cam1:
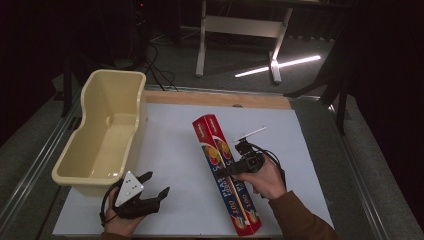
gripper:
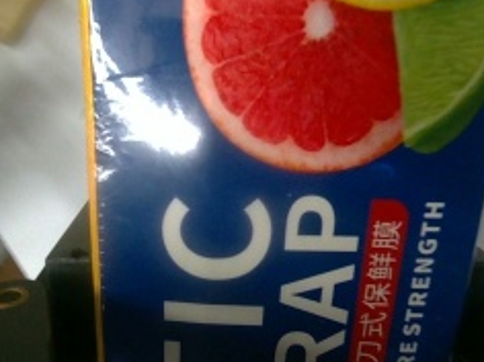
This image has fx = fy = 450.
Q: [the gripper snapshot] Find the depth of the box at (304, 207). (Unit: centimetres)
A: Estimated at 5.5 cm.
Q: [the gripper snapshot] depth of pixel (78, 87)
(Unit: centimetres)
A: 28.5 cm.
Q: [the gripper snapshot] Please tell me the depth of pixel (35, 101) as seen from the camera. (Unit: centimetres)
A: Estimated at 30.2 cm.
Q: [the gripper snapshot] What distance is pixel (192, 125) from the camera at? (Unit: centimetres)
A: The depth is 5.1 cm.
